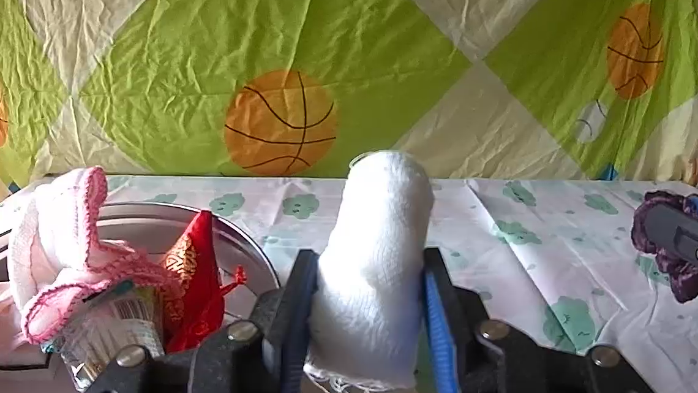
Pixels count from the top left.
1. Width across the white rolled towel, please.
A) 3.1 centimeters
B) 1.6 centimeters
A
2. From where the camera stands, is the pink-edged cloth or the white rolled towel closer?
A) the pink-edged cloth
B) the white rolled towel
B
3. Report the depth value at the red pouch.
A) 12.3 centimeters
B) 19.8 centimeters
B
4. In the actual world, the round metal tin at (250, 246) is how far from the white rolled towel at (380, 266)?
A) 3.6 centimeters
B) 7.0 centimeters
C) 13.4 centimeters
C
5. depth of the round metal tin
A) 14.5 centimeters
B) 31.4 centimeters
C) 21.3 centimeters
C
